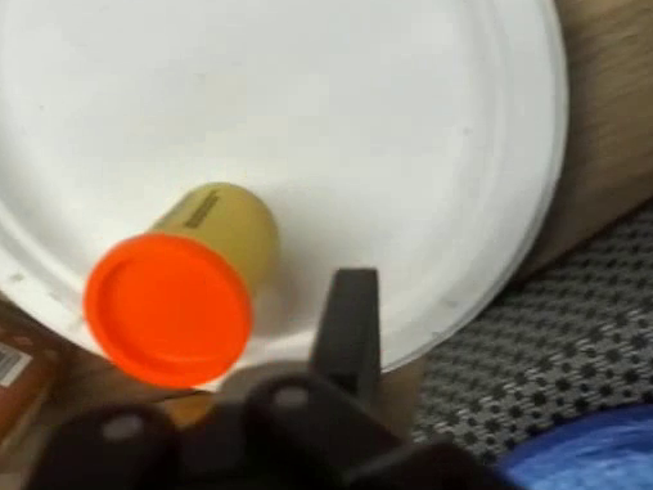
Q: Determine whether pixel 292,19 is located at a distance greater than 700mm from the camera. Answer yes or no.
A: No.
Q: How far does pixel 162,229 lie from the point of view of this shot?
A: Somewhere near 290mm.
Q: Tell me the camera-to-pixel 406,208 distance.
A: The camera is 316mm from pixel 406,208.
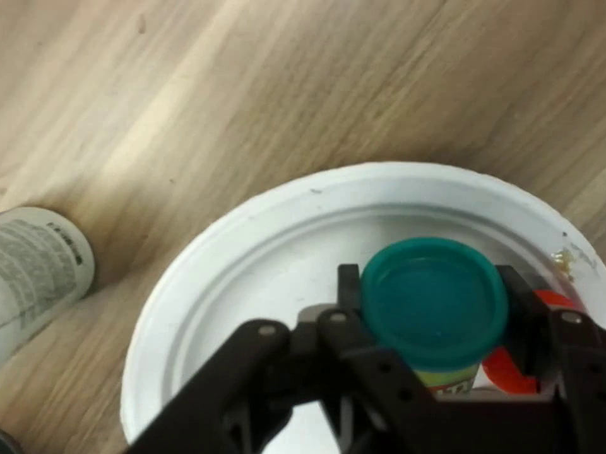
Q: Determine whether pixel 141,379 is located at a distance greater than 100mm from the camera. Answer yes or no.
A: Yes.
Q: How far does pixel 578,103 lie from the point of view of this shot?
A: Somewhere near 177mm.
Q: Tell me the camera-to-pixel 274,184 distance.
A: The camera is 192mm from pixel 274,184.
